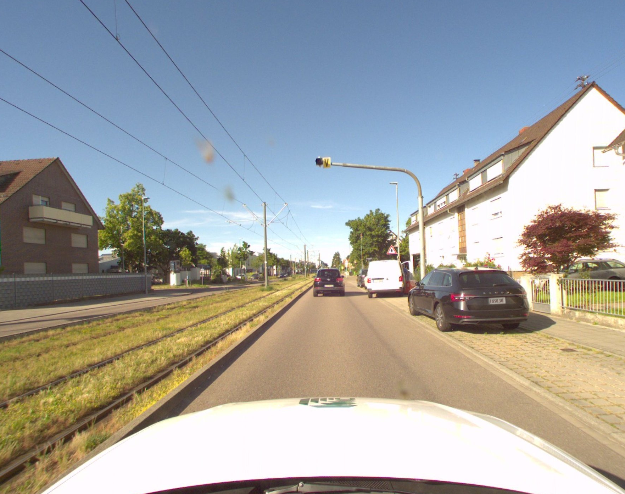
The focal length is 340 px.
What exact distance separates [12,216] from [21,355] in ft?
85.0

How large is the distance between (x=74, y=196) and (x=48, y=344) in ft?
98.3

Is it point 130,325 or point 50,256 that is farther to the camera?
point 50,256

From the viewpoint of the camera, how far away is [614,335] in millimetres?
6372

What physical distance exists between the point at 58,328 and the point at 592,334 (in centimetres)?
1376

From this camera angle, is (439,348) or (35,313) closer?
(439,348)

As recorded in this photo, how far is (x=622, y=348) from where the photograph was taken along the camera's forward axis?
5391 mm

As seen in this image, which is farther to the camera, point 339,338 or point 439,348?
point 339,338

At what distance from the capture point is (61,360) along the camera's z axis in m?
6.35

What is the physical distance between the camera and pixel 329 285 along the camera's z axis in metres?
19.1

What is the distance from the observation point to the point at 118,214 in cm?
4786

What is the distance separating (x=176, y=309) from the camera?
1534 cm

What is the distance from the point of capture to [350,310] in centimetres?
1253

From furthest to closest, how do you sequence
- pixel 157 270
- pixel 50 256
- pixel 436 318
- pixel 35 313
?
pixel 157 270 > pixel 50 256 > pixel 35 313 > pixel 436 318

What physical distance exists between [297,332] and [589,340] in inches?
232

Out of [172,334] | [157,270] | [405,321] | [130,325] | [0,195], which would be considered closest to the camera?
[172,334]

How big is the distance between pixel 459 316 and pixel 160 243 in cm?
4797

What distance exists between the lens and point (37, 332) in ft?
32.2

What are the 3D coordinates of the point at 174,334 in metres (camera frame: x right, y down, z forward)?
(-3.43, 2.17, 8.60)

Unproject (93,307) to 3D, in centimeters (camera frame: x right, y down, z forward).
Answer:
(-1180, 328, 1878)

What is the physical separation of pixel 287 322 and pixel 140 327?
4.26 m

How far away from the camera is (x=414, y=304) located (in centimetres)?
1043

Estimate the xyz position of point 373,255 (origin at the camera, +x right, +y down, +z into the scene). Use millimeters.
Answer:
(12299, 1786, 67804)
